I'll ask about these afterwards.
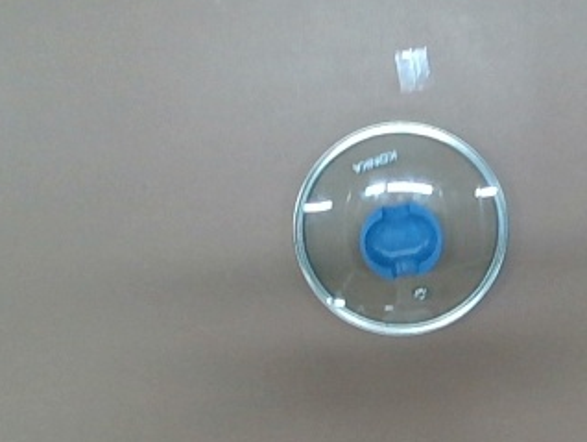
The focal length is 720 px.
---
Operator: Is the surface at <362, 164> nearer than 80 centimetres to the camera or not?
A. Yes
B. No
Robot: A
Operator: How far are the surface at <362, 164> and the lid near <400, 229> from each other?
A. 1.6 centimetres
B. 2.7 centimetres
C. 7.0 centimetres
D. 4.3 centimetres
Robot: C
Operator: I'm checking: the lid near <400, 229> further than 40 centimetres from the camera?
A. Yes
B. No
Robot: A
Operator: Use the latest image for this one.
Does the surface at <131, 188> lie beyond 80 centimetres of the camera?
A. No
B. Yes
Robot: A
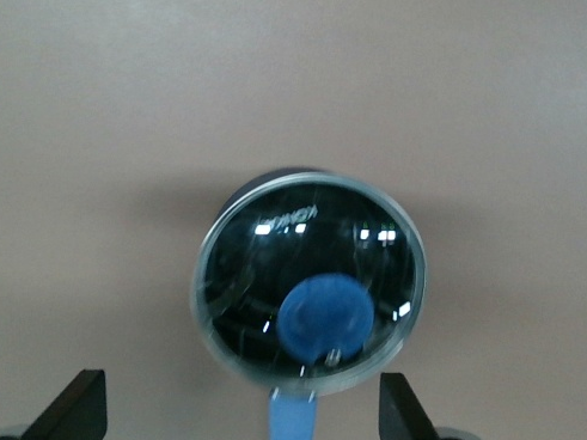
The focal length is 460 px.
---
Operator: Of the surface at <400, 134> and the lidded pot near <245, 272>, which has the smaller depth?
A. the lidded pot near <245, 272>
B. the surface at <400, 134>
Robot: A
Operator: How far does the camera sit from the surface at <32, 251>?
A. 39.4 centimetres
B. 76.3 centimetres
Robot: A
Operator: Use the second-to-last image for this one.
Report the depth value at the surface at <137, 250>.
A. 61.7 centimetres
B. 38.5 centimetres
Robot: A
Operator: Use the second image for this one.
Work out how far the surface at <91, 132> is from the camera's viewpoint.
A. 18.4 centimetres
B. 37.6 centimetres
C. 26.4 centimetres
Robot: B
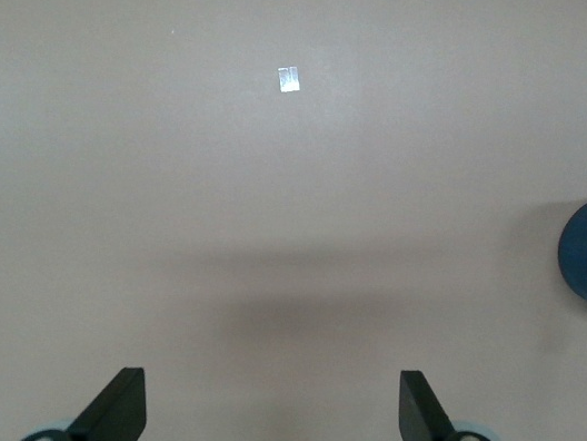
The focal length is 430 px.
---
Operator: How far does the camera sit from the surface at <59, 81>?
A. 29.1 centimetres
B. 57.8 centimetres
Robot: B
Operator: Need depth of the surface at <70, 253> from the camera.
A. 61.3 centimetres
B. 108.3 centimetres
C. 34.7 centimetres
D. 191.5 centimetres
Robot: A
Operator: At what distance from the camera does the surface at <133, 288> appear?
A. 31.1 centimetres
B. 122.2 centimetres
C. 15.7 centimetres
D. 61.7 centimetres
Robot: D
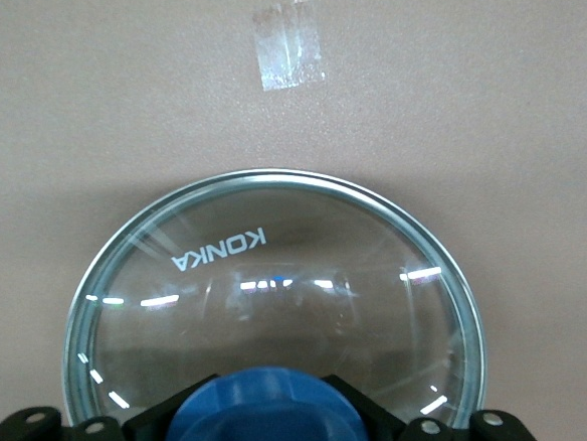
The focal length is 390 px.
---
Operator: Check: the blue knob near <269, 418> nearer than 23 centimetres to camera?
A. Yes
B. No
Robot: A
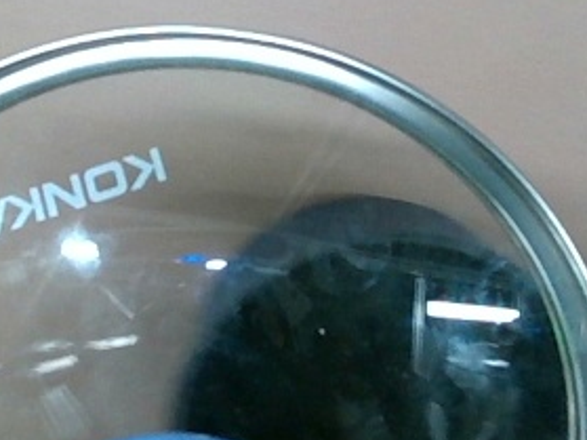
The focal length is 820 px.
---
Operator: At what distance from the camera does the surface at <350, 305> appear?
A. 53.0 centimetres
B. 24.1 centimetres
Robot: B
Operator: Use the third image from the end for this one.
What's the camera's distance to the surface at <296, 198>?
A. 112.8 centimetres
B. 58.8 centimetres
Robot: B
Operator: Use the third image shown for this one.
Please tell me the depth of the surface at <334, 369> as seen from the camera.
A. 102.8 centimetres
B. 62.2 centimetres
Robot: B
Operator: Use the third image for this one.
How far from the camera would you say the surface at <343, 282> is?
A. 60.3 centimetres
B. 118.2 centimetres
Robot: A
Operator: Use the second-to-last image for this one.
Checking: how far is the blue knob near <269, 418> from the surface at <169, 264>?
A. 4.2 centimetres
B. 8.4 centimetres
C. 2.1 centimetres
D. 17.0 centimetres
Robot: B
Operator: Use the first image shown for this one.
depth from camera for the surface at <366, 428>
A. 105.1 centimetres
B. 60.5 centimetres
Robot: B
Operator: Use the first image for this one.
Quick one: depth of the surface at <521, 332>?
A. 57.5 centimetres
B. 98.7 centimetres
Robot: A
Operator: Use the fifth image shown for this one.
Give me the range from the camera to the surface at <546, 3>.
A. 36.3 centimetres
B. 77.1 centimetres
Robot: A
